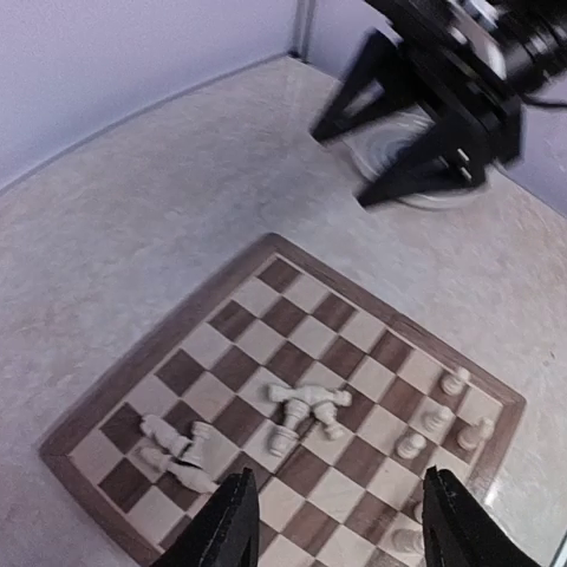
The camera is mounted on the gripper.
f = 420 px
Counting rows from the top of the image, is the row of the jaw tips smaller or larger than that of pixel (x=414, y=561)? Smaller
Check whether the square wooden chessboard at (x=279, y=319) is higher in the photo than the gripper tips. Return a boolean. True
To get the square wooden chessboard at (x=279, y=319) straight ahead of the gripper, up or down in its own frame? down
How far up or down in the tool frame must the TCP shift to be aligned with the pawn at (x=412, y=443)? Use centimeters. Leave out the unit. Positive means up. -13.8
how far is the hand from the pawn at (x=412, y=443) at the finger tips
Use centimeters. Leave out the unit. 20.3
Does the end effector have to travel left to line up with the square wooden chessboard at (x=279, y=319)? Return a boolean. True
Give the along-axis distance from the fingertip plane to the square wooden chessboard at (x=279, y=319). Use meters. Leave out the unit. 0.232
